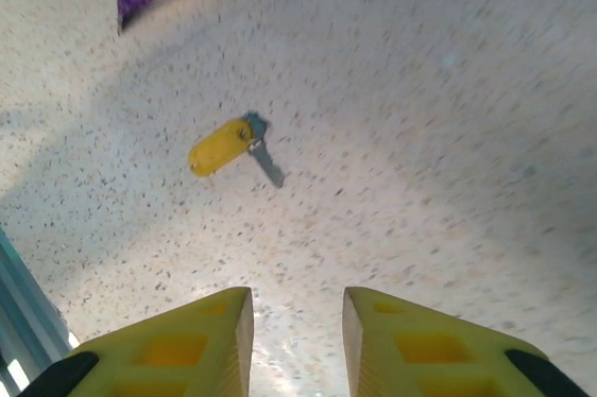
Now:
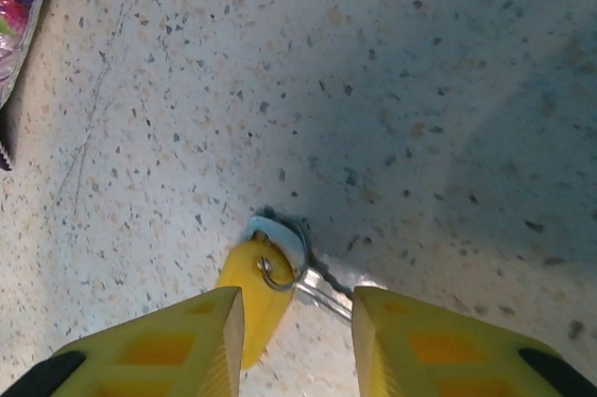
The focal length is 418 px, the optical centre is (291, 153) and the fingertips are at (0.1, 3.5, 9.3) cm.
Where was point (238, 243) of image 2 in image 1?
[233, 120]
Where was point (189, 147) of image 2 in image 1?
[237, 74]
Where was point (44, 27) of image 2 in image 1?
out of view
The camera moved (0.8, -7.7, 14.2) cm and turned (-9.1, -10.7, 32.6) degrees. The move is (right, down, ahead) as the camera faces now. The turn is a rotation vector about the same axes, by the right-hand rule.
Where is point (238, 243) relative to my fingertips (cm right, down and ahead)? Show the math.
Match in image 1: (233, 120)
Lens distortion: small
Corrected for the turn = (233, 120) rotated by (9.1, 10.7, -32.6) degrees = (280, 71)
Disparity in y = 71 - 243 = -172 px
Pixels from centre = 71 - 153 = -82 px
Depth = (focal length * move down - pixels from centre * move ahead) / disparity = (418 * (-7.7) - (-82) * 14.2) / (-172) = (-3218.6 - (-1164.4)) / (-172) = -2054.2 / (-172) = 11.9 cm
Right of the camera = (x - centre x) * depth / focal length = (238 - 291) * 11.9 / 418 = -1.5 cm
Down from the camera = (y - centre y) * depth / focal length = (243 - 153) * 11.9 / 418 = 2.6 cm
From the fingertips = (right, down, depth) - fingertips = (-1.5, 2.6, 11.9) - (0.1, 3.5, 9.3) = (-1.6, -0.9, 2.6) cm
Between the fingers? no
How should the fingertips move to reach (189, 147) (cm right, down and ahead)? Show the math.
Match in image 1: (237, 74)
Lens distortion: small
Corrected for the turn = (237, 74) rotated by (9.1, 10.7, -32.6) degrees = (257, 29)
Disparity in y = 29 - 147 = -118 px
Pixels from centre = 29 - 153 = -124 px
Depth = (focal length * move down - pixels from centre * move ahead) / disparity = (418 * (-7.7) - (-124) * 14.2) / (-118) = (-3218.6 - (-1760.8)) / (-118) = -1457.8 / (-118) = 12.4 cm
Right of the camera = (x - centre x) * depth / focal length = (189 - 291) * 12.4 / 418 = -3.0 cm
Down from the camera = (y - centre y) * depth / focal length = (147 - 153) * 12.4 / 418 = -0.2 cm
From the fingertips = (right, down, depth) - fingertips = (-3.0, -0.2, 12.4) - (0.1, 3.5, 9.3) = (-3.1, -3.7, 3.1) cm
Between the fingers? no
